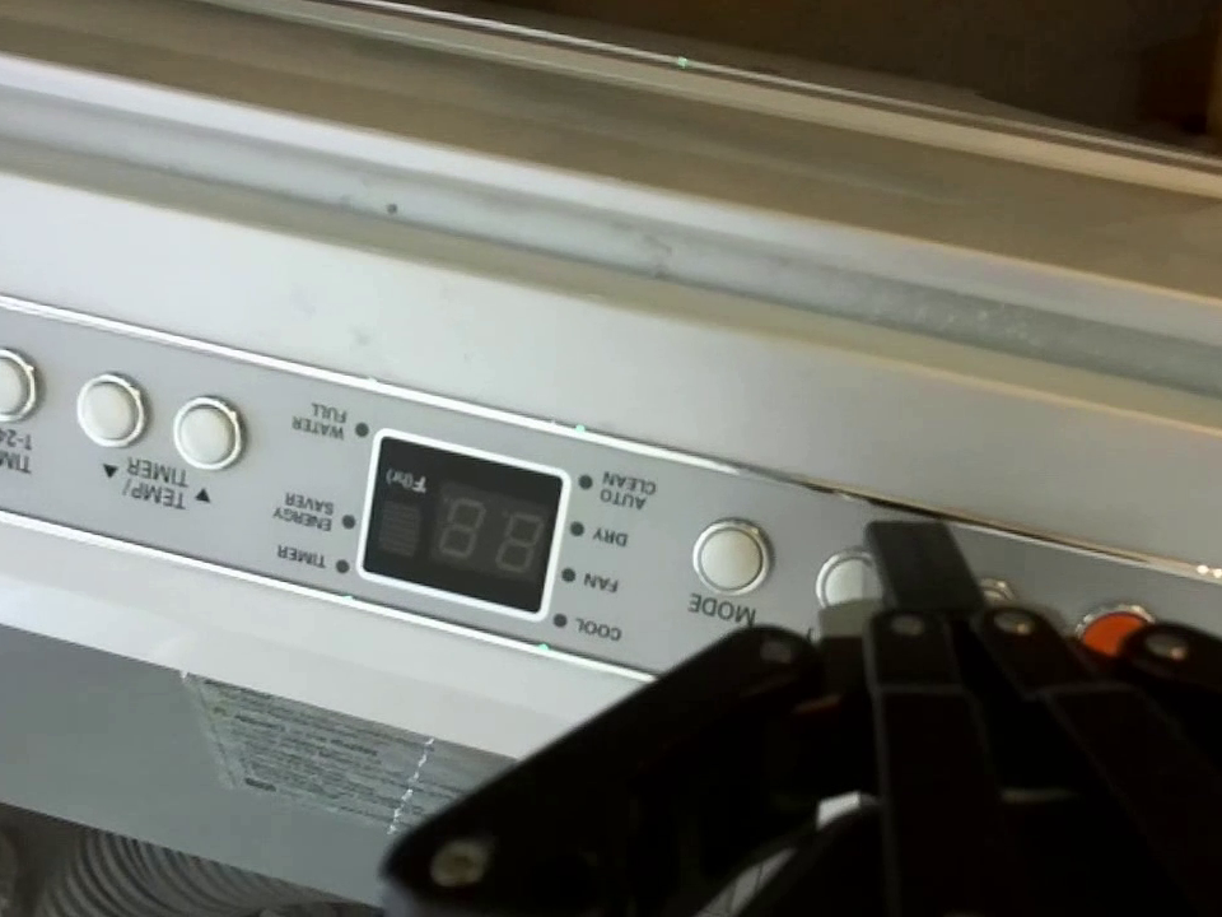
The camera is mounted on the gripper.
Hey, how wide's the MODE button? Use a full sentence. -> The width of the MODE button is 0.015m.
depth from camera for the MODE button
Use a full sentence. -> The camera is separated from the MODE button by 0.189m.
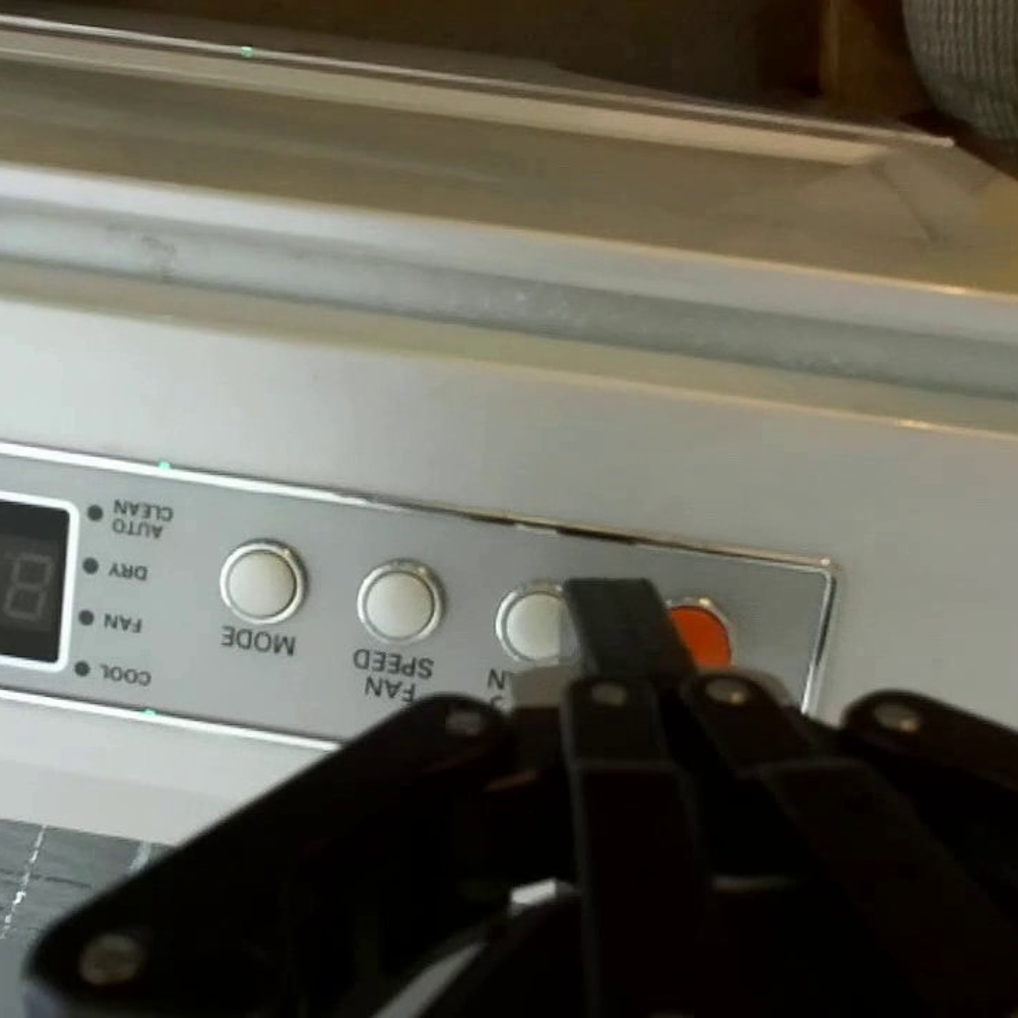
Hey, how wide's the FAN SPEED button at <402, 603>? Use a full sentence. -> The width of the FAN SPEED button at <402, 603> is 0.016m.
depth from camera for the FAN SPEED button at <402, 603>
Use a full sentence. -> The camera is separated from the FAN SPEED button at <402, 603> by 0.190m.
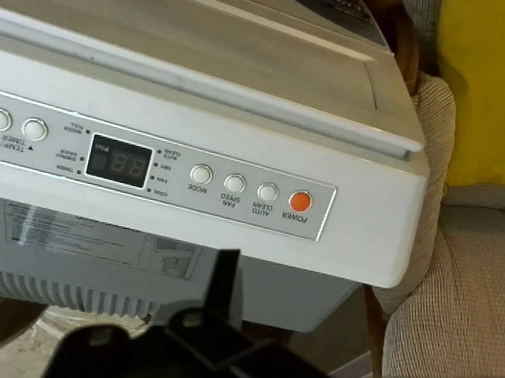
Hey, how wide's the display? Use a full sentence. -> The width of the display is 0.040m.
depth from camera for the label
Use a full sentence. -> The camera is separated from the label by 0.423m.
